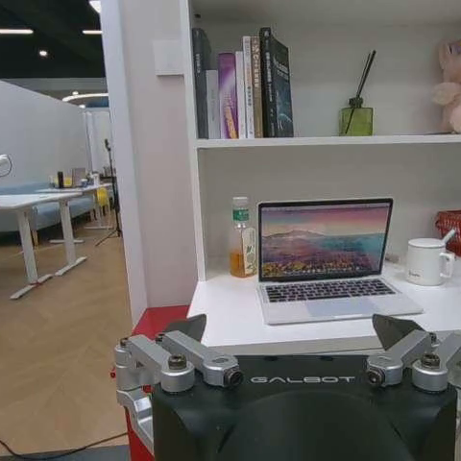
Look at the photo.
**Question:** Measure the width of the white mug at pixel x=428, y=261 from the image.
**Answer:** 3.9in

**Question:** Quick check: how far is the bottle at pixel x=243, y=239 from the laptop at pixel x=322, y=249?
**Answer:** 7.9in

